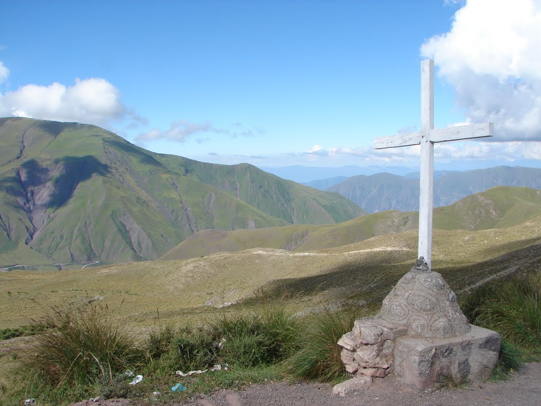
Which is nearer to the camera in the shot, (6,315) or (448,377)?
(448,377)

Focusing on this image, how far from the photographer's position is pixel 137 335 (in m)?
8.22

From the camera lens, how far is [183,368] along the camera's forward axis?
22.4 ft

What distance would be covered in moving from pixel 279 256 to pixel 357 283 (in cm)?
1743

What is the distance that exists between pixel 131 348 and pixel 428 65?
23.3 ft

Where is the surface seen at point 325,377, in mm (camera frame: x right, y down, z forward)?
(814, 2591, 6082)

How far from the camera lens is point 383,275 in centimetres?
2131

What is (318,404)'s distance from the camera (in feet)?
17.1

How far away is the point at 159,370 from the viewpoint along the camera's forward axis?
6676 millimetres

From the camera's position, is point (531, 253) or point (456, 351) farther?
point (531, 253)

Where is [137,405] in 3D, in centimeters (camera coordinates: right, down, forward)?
(-174, 265, 534)

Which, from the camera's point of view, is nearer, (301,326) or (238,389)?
(238,389)

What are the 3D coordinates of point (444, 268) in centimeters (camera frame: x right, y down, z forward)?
(851, 319, 1998)

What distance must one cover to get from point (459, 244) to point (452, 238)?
10.0 ft

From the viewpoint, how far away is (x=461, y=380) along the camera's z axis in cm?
563

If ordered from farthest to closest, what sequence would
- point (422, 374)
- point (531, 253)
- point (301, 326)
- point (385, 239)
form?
point (385, 239), point (531, 253), point (301, 326), point (422, 374)

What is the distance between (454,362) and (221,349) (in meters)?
3.83

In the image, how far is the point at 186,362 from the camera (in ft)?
22.7

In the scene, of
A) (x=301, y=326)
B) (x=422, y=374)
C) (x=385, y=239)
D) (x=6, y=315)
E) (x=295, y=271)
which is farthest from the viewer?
(x=385, y=239)

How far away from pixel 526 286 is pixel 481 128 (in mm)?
3604

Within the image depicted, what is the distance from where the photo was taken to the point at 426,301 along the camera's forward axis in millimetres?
6141

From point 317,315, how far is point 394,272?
15.5 meters

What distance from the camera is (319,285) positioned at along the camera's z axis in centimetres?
2277
